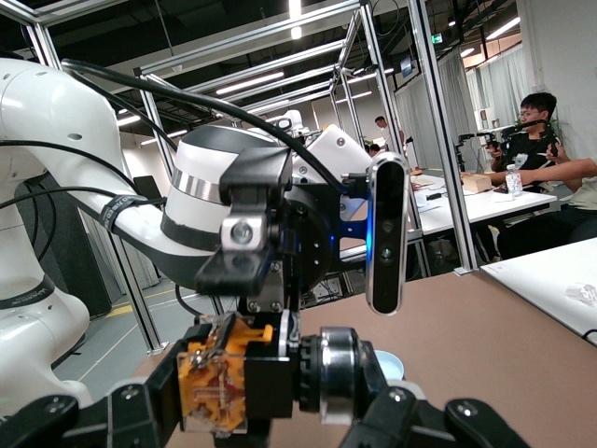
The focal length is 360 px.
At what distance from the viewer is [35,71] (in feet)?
1.325

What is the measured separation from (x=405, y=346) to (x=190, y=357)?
85.2cm

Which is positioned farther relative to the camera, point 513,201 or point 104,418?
point 513,201

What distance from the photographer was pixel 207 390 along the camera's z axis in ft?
0.412

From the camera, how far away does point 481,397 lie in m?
0.667

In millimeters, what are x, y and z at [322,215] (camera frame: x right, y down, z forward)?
(14, -7, 230)

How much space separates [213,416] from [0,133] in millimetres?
436

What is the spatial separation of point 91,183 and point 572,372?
0.842 metres

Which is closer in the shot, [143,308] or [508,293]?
[508,293]

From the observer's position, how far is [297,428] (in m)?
0.716

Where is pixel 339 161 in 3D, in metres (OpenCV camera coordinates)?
(0.028, -0.047, 0.265)

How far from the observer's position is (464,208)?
3.861 feet

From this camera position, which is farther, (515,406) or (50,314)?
(515,406)

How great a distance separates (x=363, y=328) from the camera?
103.3 cm

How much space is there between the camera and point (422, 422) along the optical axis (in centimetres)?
10.6

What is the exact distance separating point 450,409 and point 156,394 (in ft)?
0.299

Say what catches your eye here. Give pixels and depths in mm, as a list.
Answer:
- switch (270,377): 122 mm

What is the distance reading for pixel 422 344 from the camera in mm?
876
